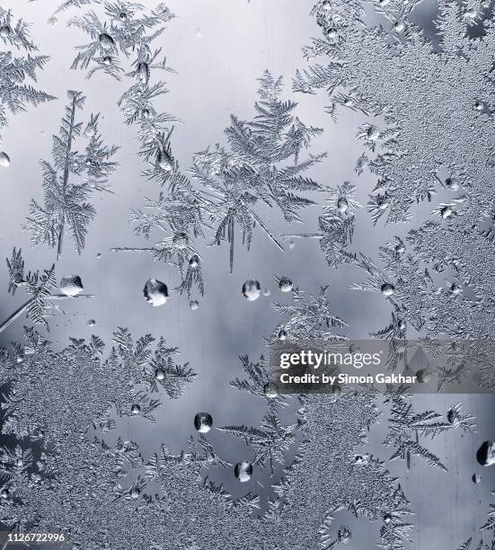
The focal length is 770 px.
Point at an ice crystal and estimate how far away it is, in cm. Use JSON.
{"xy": [259, 168], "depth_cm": 11.3}
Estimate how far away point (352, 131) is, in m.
0.114
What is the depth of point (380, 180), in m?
0.113
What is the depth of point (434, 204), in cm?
11.3
